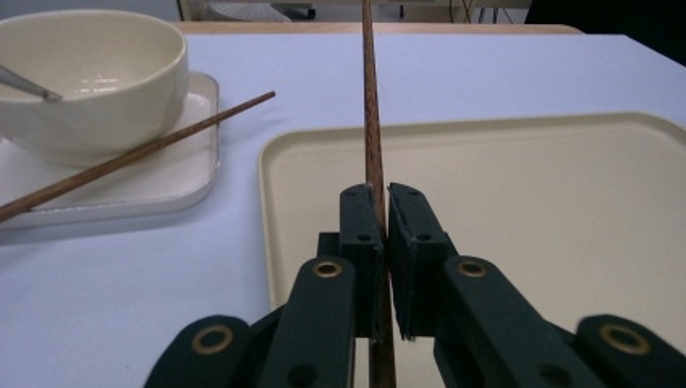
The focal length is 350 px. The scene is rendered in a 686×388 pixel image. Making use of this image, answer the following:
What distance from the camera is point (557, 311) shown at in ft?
0.61

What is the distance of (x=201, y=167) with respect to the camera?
0.24 meters

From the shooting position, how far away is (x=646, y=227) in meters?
0.24

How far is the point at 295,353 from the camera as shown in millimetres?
51

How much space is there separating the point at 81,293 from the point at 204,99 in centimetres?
17.7

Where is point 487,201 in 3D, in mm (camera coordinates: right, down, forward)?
(99, 5, 241)

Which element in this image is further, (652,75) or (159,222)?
(652,75)

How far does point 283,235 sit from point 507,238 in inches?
5.42

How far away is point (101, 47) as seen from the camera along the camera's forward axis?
249 millimetres

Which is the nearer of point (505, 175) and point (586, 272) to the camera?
point (586, 272)

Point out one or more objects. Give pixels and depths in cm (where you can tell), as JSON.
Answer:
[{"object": "brown wooden chopstick", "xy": [369, 105]}, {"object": "metal spoon", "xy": [23, 84]}, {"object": "beige tray", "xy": [568, 131], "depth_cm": 31.5}, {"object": "cream bowl", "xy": [88, 76], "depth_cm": 25.3}, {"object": "small white square plate", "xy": [164, 189]}]

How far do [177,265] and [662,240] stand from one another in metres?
0.30

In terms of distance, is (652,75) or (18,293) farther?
(652,75)

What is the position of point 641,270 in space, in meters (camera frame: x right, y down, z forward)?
(0.181, 0.047, 0.212)

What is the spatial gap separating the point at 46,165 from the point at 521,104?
0.40 m

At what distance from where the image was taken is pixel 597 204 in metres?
0.25

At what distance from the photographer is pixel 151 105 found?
7.75 inches

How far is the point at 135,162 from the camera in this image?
0.763 ft
